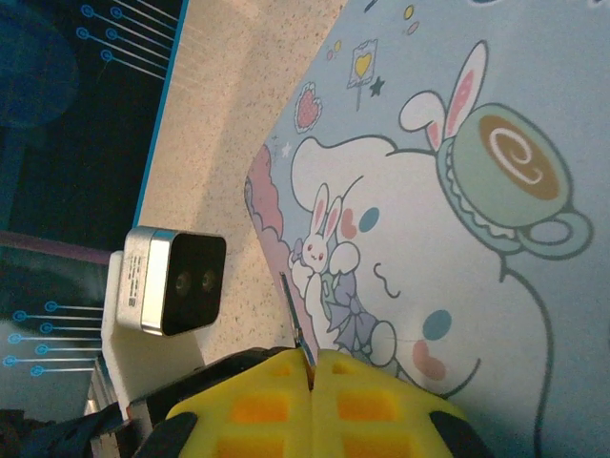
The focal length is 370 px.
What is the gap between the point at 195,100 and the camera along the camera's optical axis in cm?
48.8

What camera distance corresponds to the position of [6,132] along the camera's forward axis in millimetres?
559

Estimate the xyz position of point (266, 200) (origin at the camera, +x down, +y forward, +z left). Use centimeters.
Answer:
(-1.3, 15.5, 1.7)

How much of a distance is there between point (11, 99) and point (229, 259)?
494mm

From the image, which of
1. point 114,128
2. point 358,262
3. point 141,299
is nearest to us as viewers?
point 358,262

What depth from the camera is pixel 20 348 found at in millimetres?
601

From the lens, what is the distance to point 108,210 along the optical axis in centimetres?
65.7

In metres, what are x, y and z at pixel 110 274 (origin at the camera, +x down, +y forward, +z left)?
(0.017, 0.150, 0.079)

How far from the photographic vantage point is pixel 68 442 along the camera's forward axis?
163 mm

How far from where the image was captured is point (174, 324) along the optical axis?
0.15 metres

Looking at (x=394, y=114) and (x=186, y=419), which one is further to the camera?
(x=394, y=114)

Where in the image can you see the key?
[294,309]

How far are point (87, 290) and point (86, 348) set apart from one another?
4.19 inches

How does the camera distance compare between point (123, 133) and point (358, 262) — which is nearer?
point (358, 262)

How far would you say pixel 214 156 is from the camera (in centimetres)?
39.8

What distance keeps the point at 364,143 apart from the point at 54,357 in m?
0.72

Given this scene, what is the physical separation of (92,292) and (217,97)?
0.44 m

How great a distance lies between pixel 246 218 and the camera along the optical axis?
319 mm
